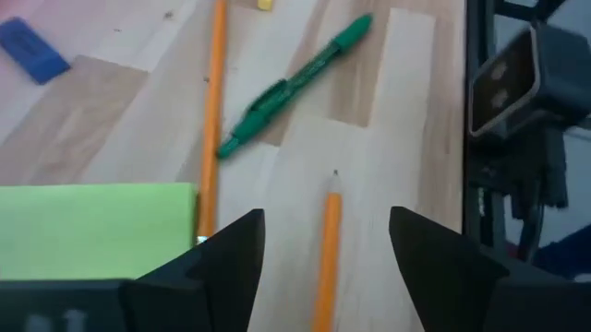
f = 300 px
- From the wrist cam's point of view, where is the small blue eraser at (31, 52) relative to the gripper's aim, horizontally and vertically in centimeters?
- 16.5 cm left; 6.1 cm up
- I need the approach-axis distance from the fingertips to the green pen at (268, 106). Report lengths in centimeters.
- 6.6 cm
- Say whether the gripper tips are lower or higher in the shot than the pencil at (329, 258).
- higher
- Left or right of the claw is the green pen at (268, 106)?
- left
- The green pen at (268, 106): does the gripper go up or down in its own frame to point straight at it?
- up
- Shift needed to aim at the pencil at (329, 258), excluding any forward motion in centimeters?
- 0.4 cm right; 2.8 cm down
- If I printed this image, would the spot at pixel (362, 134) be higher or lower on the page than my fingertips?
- higher
